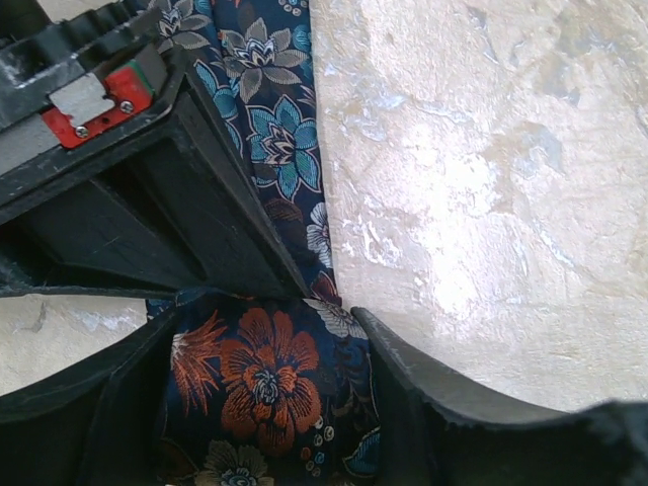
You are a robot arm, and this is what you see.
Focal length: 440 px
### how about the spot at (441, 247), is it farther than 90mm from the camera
yes

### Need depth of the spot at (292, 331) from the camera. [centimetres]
11.7

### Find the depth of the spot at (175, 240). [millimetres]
114

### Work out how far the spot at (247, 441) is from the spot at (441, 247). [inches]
3.9

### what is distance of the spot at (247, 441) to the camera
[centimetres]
10.7

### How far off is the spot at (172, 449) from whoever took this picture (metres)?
0.107

